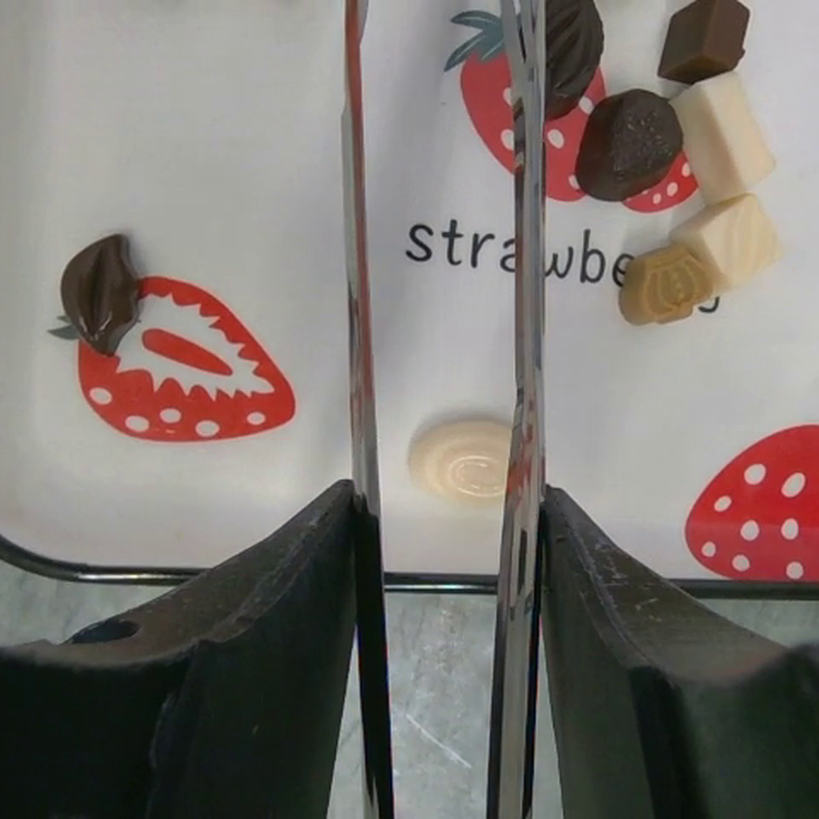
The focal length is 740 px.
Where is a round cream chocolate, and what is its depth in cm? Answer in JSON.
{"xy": [458, 458], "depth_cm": 22.8}
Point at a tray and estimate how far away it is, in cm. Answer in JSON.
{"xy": [19, 154], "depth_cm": 19.3}
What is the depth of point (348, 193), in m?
0.216
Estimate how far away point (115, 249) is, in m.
0.197
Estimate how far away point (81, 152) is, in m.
0.198
